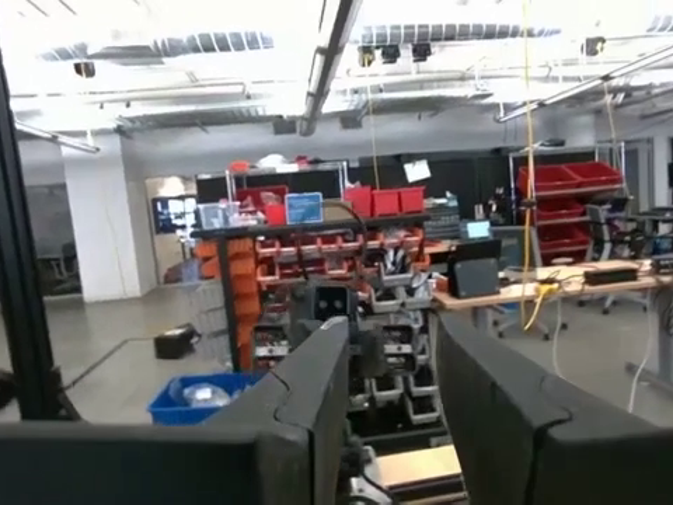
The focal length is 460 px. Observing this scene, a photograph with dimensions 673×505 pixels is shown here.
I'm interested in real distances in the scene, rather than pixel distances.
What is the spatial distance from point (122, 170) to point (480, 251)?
4583 mm

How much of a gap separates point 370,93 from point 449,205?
148.0cm

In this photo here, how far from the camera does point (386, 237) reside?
225.2 centimetres

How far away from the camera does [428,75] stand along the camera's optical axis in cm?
472.8

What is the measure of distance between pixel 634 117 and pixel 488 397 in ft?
20.454

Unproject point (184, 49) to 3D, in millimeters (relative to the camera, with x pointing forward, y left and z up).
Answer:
(3670, 1226, 1634)

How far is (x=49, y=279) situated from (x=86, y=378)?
263.5 centimetres

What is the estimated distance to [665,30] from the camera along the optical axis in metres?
3.939

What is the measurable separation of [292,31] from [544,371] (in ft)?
13.019

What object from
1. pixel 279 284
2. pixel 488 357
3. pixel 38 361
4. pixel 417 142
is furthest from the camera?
pixel 417 142

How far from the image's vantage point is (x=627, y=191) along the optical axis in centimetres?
462.9

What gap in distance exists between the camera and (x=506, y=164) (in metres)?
4.883

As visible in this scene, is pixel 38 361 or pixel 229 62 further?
pixel 229 62

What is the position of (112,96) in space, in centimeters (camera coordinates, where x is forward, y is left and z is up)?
(445.3, 218.5, 152.8)

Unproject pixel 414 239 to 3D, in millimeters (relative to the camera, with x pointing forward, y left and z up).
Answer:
(2278, -391, 67)

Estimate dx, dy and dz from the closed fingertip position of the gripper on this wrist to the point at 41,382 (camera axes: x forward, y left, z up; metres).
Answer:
(0.464, 0.385, -0.145)

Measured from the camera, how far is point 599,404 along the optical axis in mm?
62

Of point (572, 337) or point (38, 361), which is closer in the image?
point (38, 361)

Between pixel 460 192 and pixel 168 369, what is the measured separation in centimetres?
335.8

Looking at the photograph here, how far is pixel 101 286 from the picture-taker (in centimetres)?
551.4

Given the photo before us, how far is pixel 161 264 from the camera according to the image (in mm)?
5594

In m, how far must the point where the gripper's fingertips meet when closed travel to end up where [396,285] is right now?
2.155

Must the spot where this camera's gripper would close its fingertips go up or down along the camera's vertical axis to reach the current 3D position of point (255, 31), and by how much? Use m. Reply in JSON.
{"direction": "up", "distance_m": 1.758}

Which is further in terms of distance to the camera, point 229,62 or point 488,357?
point 229,62

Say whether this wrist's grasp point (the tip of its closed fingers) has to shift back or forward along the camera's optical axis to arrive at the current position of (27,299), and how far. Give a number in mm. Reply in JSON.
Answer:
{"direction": "forward", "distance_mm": 466}

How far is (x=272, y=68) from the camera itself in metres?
4.184

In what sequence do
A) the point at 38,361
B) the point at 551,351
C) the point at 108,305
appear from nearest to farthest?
the point at 38,361 < the point at 551,351 < the point at 108,305
